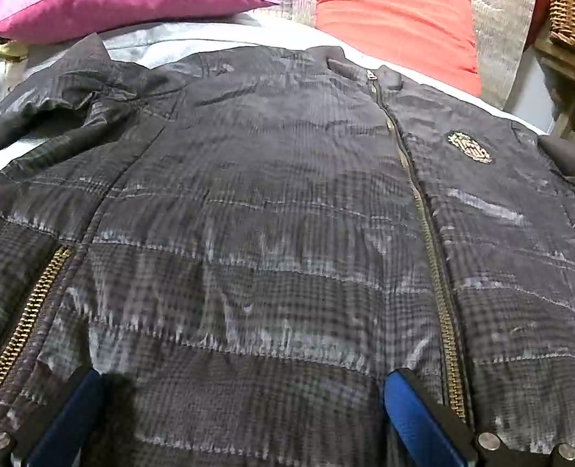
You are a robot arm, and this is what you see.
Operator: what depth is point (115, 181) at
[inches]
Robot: Its depth is about 6.1 in.
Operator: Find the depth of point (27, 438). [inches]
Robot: It's about 1.9 in away.
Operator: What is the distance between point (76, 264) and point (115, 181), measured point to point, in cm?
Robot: The distance is about 5.6 cm.
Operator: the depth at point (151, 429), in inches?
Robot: Point (151, 429) sits about 3.1 in away.
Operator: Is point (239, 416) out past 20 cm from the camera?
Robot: No
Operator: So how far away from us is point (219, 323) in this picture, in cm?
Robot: It's roughly 10.9 cm from the lens.
